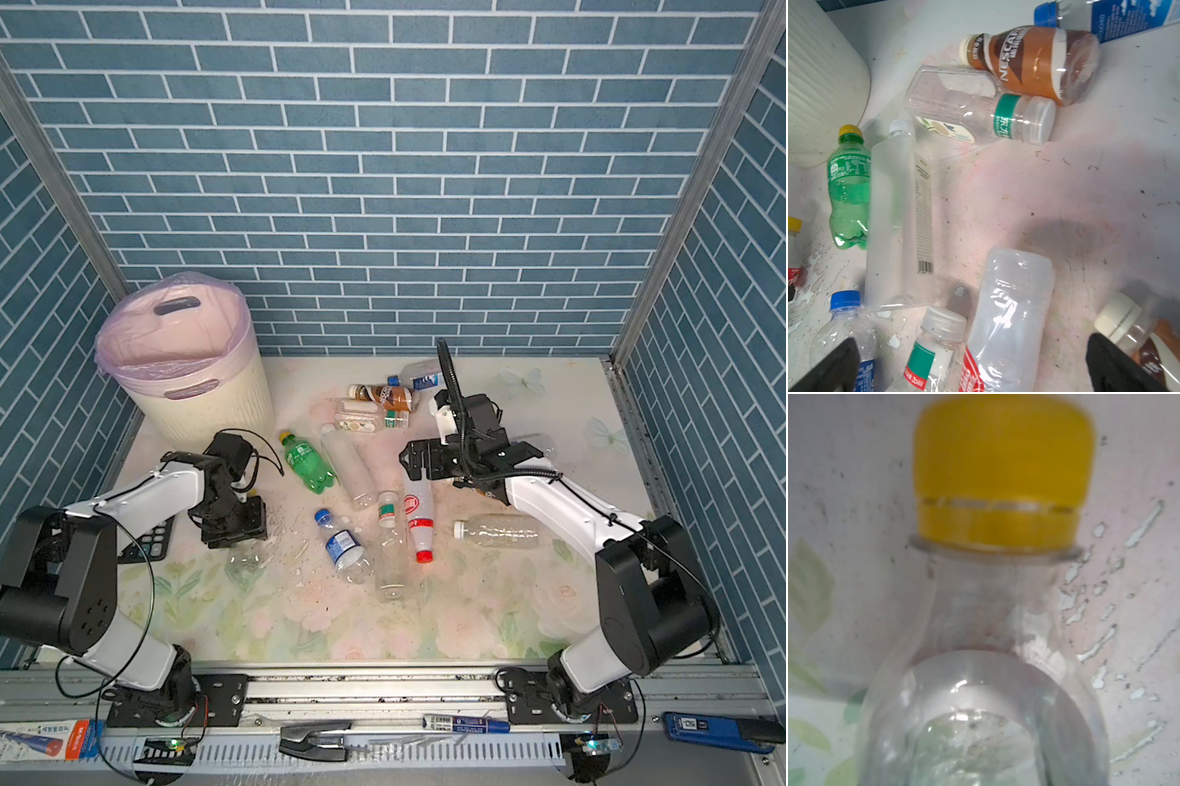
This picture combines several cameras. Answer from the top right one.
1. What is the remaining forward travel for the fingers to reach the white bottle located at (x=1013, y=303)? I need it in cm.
6.3 cm ahead.
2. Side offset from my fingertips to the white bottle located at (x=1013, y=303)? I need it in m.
0.033 m right or so.
